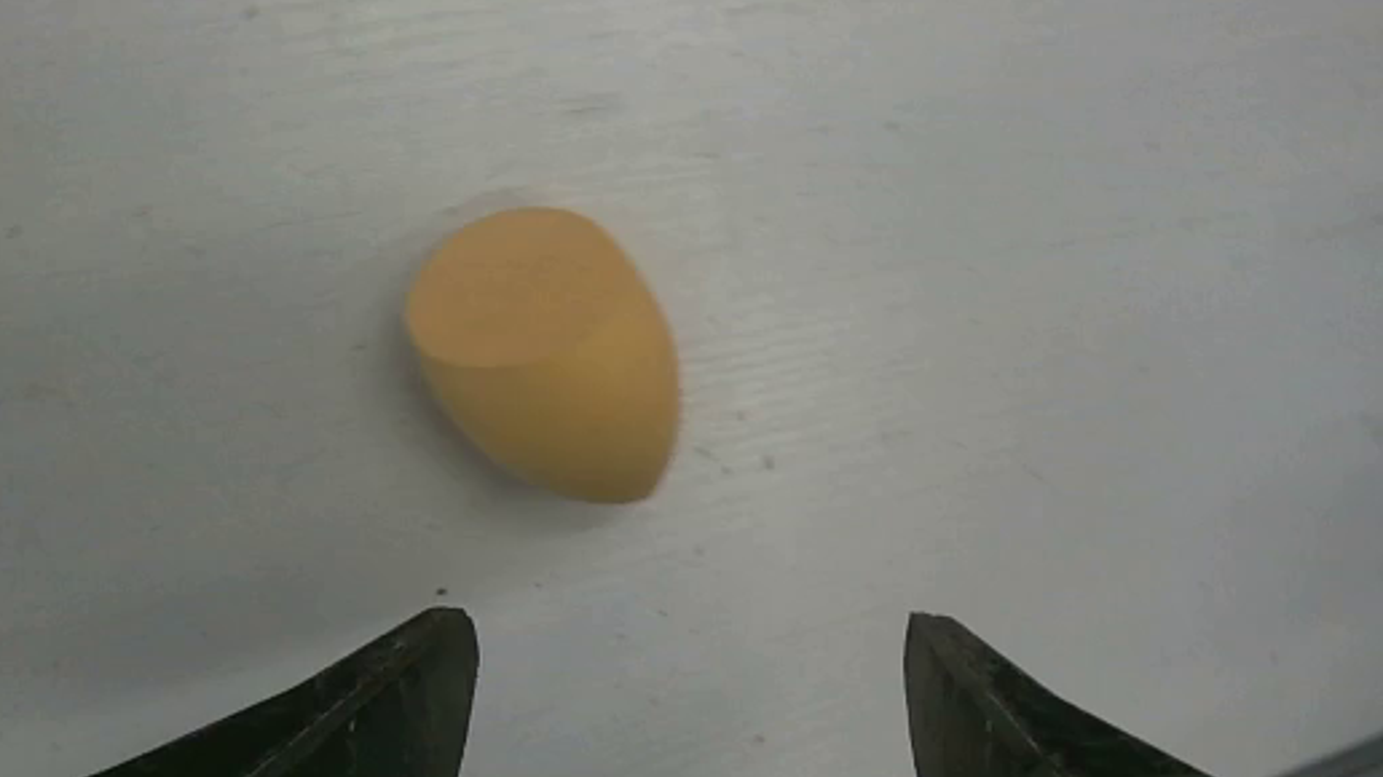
- Can u tell how long the tan egg-shaped sponge located at [537, 325] is
a. 0.017 meters
b. 0.031 meters
c. 0.010 meters
d. 0.055 meters
- d
- Hey, how wide's the tan egg-shaped sponge located at [537, 325]?
a. 0.038 meters
b. 0.026 meters
- a
